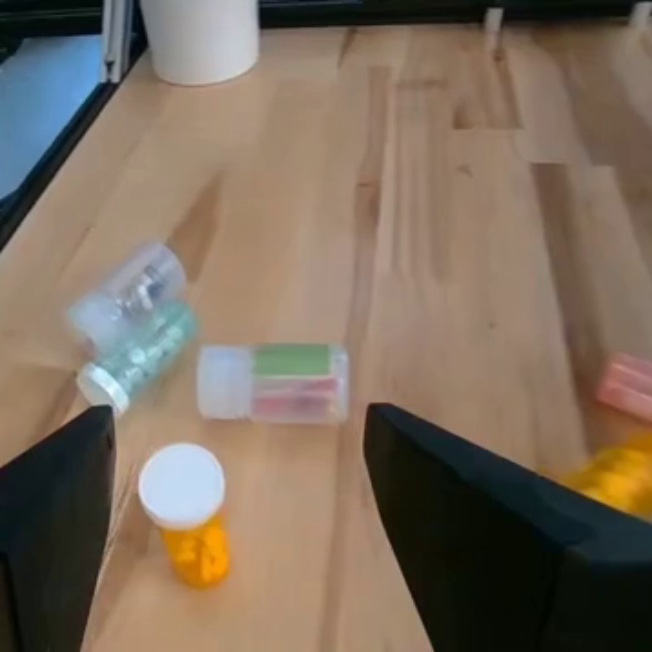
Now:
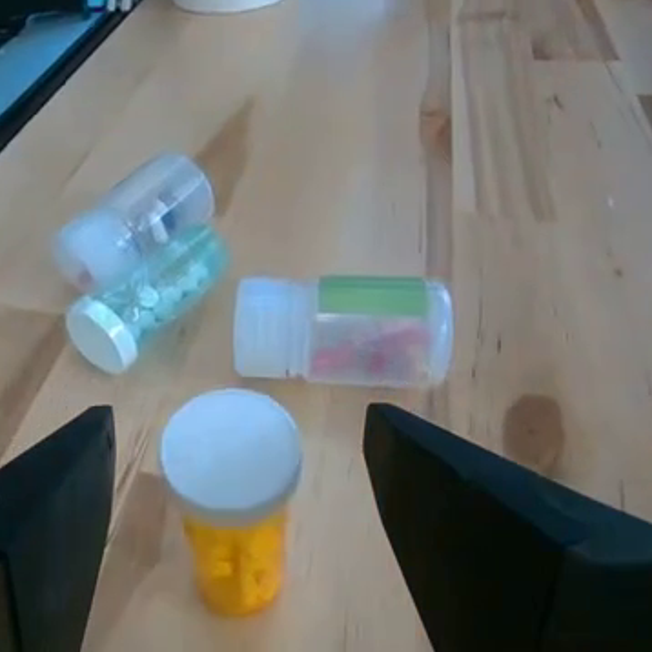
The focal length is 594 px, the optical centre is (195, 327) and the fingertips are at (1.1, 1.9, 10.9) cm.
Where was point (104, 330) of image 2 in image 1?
[104, 388]
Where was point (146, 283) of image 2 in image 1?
[136, 347]
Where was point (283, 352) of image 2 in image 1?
[232, 401]
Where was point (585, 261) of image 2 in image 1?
[468, 315]
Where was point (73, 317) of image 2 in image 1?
[82, 377]
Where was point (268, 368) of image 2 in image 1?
[223, 413]
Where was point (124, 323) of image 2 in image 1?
[118, 382]
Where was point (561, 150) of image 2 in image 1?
[464, 216]
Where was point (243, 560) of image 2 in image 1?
[203, 549]
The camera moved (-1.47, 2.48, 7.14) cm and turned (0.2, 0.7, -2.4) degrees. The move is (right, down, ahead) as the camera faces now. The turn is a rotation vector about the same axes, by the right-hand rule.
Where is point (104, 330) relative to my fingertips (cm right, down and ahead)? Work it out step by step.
In image 1: (104, 388)
Lens distortion: small
Corrected for the turn = (104, 388) rotated by (-0.2, -0.7, 2.4) degrees = (94, 386)
Disparity in y = 386 - 330 = 56 px
Pixels from centre = 386 - 327 = 59 px
Depth = (focal length × move down - pixels from centre × move ahead) / disparity = (594 × 2.48 - 59 × 7.14) / 56 = (1473.12 - 421.26) / 56 = 1051.86 / 56 = 18.8 cm
Right of the camera = (x - centre x) × depth / focal length = (104 - 195) × 18.8 / 594 = -2.9 cm
Down from the camera = (y - centre y) × depth / focal length = (330 - 327) × 18.8 / 594 = 0.1 cm
From the fingertips = (right, down, depth) - fingertips = (-2.9, 0.1, 18.8) - (1.1, 1.9, 10.9) = (-4.0, -1.8, 7.9) cm
Is that point where the fingertips would close? no
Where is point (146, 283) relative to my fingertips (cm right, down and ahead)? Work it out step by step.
In image 1: (136, 347)
Lens distortion: small
Corrected for the turn = (136, 347) rotated by (-0.2, -0.7, 2.4) degrees = (128, 346)
Disparity in y = 346 - 283 = 63 px
Pixels from centre = 346 - 327 = 19 px
Depth = (focal length × move down - pixels from centre × move ahead) / disparity = (594 × 2.48 - 19 × 7.14) / 63 = (1473.12 - 135.66) / 63 = 1337.46 / 63 = 21.2 cm
Right of the camera = (x - centre x) × depth / focal length = (146 - 195) × 21.2 / 594 = -1.7 cm
Down from the camera = (y - centre y) × depth / focal length = (283 - 327) × 21.2 / 594 = -1.6 cm
From the fingertips = (right, down, depth) - fingertips = (-1.7, -1.6, 21.2) - (1.1, 1.9, 10.9) = (-2.8, -3.5, 10.3) cm
Is that point where the fingertips would close? no
